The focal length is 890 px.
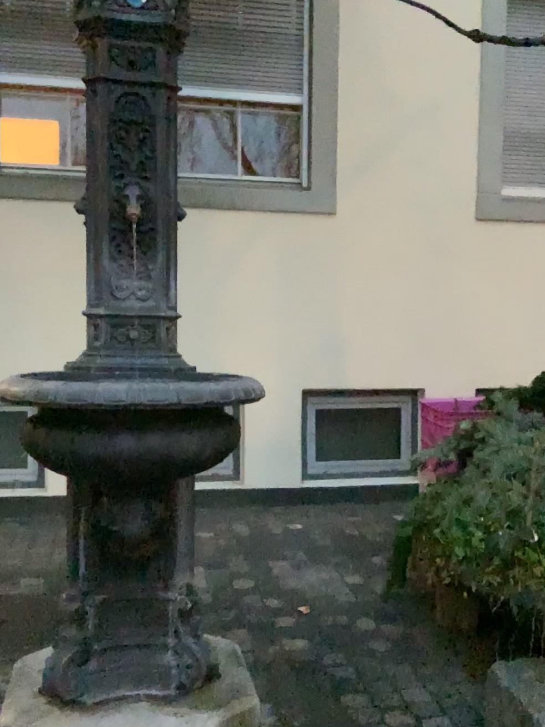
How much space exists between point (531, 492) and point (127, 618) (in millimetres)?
1285

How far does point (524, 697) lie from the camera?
2323 mm

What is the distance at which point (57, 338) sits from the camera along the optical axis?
491cm

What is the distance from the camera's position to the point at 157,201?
2.53m

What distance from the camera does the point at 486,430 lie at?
3.25 meters

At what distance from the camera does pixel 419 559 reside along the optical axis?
3198 millimetres

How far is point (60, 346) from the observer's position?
4924 millimetres

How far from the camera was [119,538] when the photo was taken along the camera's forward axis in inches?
89.9

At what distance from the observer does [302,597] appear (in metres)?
3.58

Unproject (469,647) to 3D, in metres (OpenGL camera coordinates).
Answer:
(0.69, -0.99, -3.06)

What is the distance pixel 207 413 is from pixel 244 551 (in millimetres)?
2190

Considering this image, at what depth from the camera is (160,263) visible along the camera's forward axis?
258 cm

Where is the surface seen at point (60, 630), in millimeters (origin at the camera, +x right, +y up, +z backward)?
(-602, -761, -2549)

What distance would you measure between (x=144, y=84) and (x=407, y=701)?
1994 mm

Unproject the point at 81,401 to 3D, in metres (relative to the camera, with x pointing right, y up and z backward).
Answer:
(-0.43, -0.09, -2.04)
